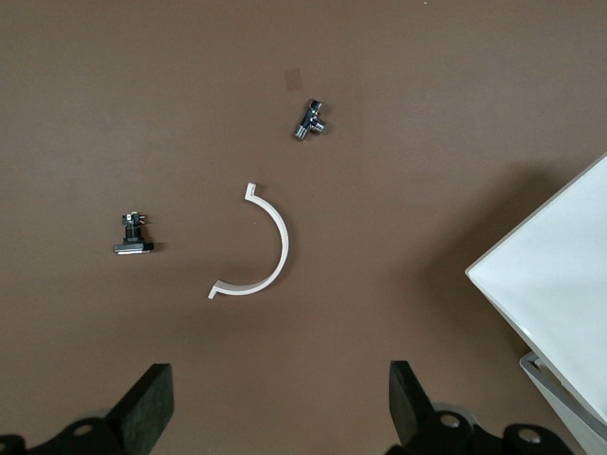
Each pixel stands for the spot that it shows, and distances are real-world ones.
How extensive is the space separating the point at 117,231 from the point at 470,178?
562 mm

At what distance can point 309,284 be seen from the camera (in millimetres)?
588

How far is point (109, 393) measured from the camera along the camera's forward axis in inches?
25.01

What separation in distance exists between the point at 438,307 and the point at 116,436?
0.547 m

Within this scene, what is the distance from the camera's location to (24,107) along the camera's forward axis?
573 millimetres

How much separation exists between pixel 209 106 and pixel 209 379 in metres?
0.446

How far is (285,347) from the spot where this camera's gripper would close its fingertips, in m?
0.460

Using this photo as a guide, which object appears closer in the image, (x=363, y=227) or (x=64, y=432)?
(x=64, y=432)

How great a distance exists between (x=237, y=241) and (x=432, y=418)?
1.638 feet

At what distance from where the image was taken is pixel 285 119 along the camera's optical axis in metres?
0.554

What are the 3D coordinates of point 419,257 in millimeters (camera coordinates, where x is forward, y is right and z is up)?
(572, 176, -40)

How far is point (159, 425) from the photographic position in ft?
0.443

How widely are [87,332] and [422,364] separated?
564 mm

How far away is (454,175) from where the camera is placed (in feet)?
1.811

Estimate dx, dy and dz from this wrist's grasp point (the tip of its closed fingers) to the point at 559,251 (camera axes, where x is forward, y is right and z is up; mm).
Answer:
(245, 294, 40)

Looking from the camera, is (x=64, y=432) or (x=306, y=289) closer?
(x=64, y=432)

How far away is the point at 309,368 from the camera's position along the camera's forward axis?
60.8 cm

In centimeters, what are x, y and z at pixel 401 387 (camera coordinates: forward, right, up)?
(12.8, 3.3, -5.5)

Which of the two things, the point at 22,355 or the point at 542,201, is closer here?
the point at 542,201

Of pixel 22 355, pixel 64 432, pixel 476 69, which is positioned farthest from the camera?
pixel 22 355

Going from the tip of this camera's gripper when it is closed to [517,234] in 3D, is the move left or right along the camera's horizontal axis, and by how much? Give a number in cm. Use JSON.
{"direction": "right", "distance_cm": 24.7}

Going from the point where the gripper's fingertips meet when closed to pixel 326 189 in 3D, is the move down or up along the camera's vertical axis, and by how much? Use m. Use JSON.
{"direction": "up", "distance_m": 0.128}

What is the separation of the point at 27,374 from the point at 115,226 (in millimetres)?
319

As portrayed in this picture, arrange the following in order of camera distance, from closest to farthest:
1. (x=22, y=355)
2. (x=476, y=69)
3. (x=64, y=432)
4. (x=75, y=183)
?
(x=64, y=432) < (x=476, y=69) < (x=75, y=183) < (x=22, y=355)

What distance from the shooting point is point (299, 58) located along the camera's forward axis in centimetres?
54.0

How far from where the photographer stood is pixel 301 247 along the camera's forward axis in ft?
1.903

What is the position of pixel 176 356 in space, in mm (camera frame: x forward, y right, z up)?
(618, -219, -212)
